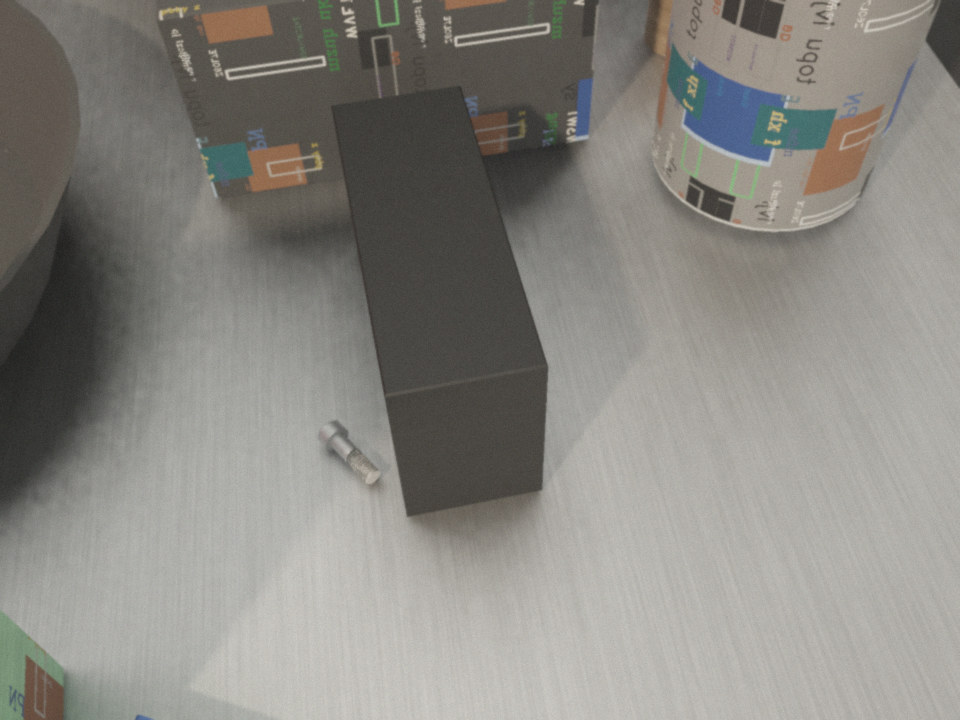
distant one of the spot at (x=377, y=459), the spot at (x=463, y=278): spot at (x=377, y=459)
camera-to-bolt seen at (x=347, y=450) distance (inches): 10.5
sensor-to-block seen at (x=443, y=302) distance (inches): 9.1
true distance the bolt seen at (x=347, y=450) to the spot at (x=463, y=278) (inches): 2.5
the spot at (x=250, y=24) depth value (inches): 11.3
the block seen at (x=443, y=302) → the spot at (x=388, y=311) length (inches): 0.5
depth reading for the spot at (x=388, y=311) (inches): 9.0
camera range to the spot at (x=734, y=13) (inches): 10.3
